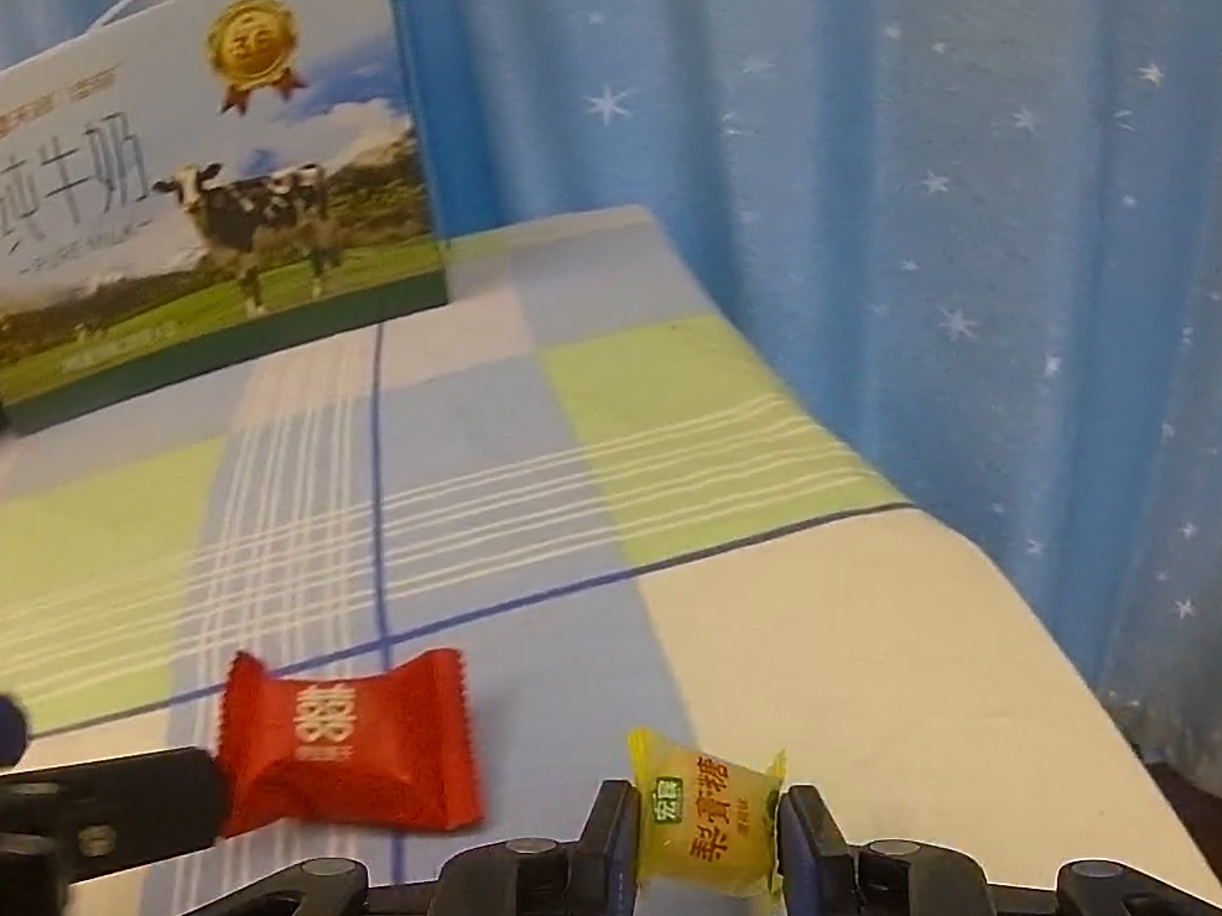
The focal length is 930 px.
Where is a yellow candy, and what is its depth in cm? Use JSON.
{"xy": [707, 815], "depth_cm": 14.4}
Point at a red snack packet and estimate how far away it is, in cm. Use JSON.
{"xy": [377, 748], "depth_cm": 20.6}
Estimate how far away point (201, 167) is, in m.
0.384
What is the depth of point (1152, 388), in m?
0.767
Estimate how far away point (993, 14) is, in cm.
52.5
